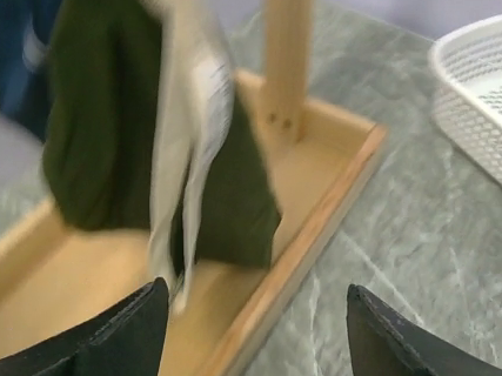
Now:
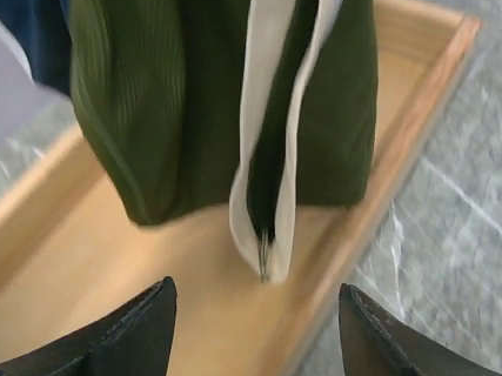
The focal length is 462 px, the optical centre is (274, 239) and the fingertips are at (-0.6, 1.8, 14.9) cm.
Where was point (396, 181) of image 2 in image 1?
[317, 247]
